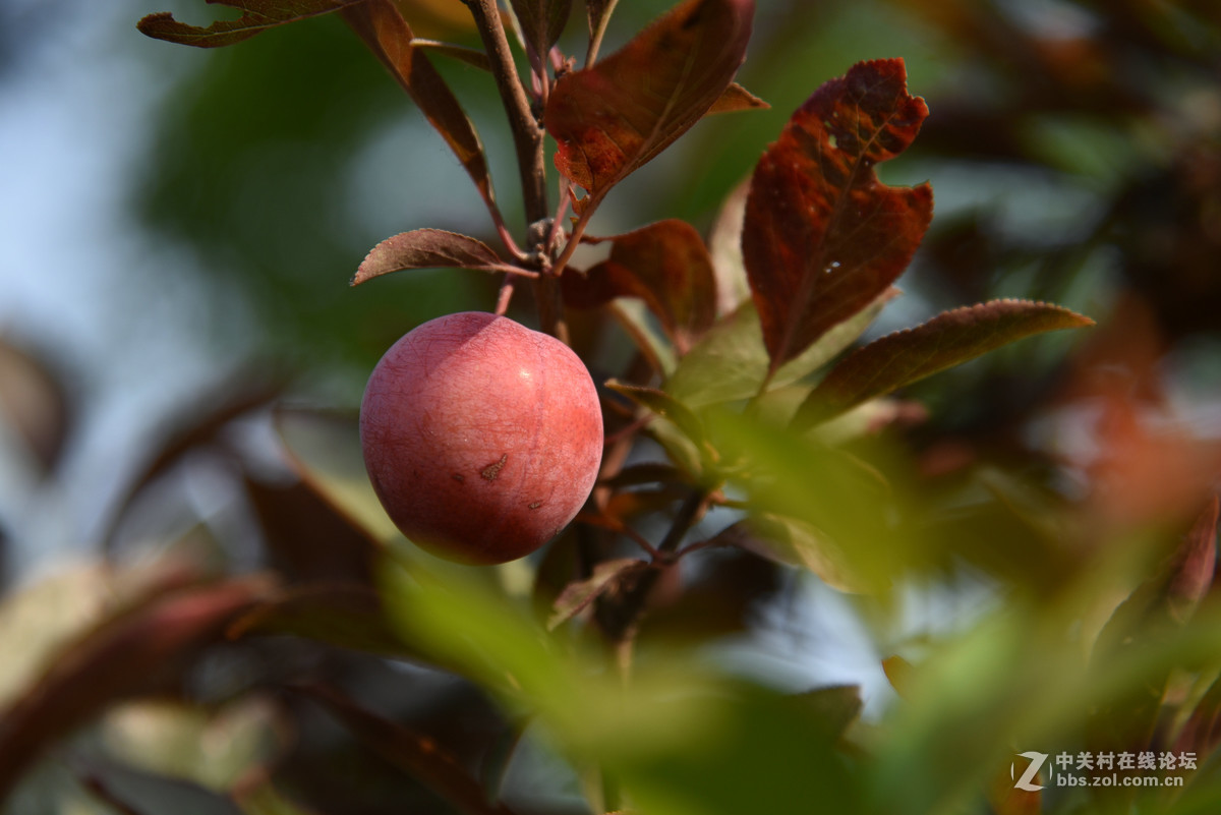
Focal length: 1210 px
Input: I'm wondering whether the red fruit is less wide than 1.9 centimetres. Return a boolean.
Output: False
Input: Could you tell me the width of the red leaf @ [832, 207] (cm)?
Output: About 2.3 centimetres.
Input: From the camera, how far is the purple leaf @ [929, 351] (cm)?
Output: 15.4 centimetres from the camera.
